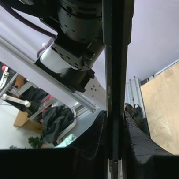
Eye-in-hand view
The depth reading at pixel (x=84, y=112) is 112.5 cm.
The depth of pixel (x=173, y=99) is 68.7 cm.
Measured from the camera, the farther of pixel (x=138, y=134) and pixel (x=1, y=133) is pixel (x=1, y=133).
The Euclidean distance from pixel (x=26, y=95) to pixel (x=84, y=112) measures 90.2 cm.
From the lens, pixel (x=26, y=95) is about 184.3 cm away.
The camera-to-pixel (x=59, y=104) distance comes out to 155.4 cm.
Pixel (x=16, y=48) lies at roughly 87.0 cm from the camera.
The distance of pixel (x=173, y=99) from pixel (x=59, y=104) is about 102.8 cm.
